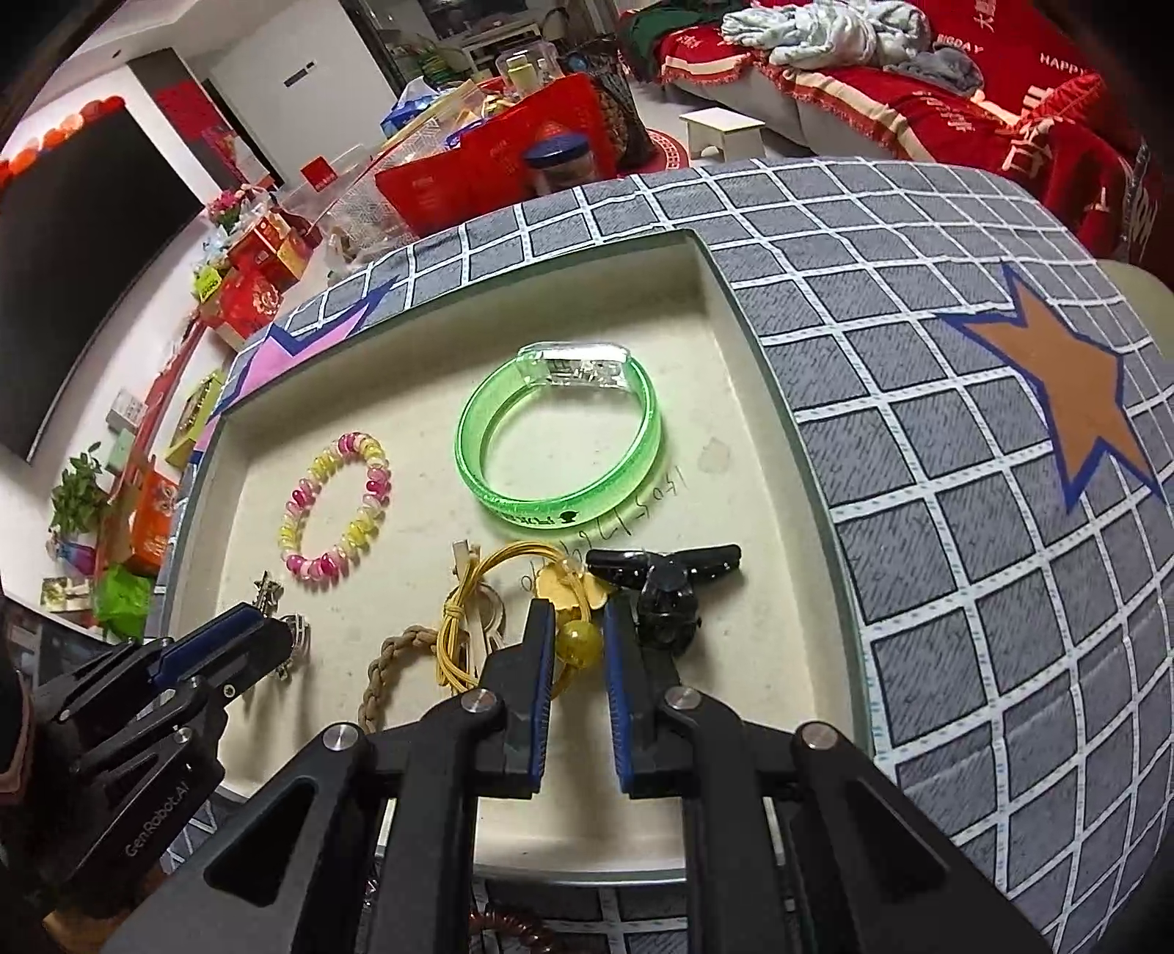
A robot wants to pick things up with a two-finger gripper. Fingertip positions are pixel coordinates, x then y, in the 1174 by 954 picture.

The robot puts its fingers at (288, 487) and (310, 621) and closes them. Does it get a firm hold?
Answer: No

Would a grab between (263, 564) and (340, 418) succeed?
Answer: No

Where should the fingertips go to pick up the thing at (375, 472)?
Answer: [[289, 592], [387, 426]]

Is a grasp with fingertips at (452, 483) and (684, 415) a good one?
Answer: Yes

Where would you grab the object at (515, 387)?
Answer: [[451, 474], [684, 465]]

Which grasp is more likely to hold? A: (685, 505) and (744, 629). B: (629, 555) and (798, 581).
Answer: A

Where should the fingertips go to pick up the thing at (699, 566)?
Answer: [[694, 520], [735, 611]]

